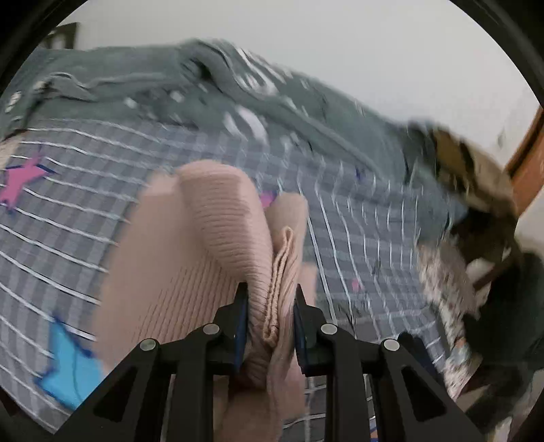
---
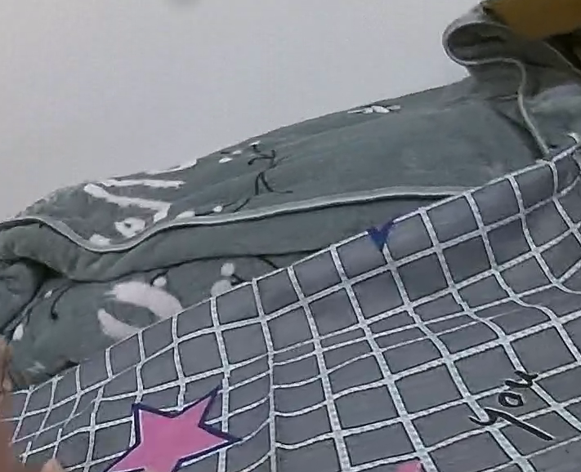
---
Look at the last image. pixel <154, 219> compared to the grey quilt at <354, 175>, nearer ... The grey quilt at <354, 175>.
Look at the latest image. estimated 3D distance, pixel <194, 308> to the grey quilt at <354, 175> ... 0.20 metres.
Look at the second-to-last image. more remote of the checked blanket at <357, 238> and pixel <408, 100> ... Pixel <408, 100>.
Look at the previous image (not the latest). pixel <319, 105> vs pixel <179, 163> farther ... Pixel <319, 105>.
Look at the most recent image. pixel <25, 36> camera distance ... 0.85 metres.
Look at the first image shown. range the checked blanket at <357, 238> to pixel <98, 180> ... 0.48 metres.
